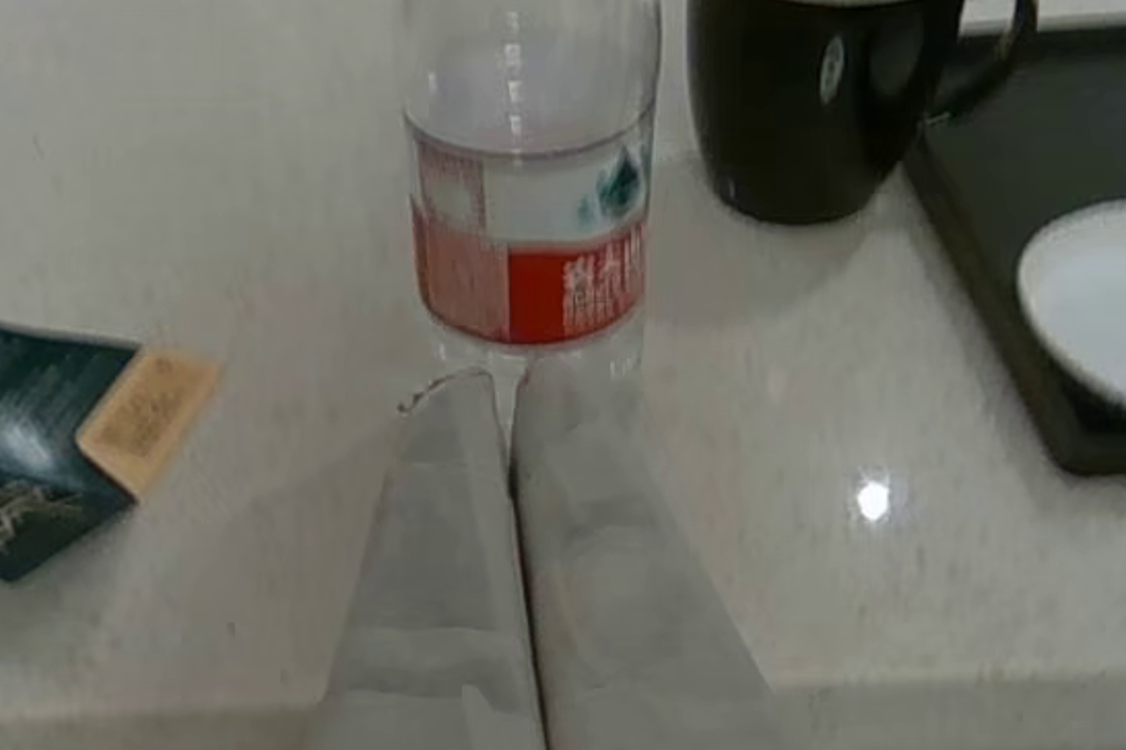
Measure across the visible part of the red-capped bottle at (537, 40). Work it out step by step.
Real span ≈ 6.3 cm
Edge pixels: (396, 40), (660, 40)
Span in pixels = 660 - 396 = 264 px
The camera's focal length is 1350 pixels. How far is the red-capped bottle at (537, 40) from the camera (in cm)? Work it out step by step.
Depth = focal length * real span / span in pixels = 1350 * 6.3 / 264 = 32.2 cm
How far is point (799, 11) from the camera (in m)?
0.42
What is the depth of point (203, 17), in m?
0.64
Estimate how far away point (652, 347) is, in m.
0.45
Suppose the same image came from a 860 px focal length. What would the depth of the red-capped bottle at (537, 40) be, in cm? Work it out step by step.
Depth = focal length * real span / span in pixels = 860 * 6.3 / 264 = 20.5 cm
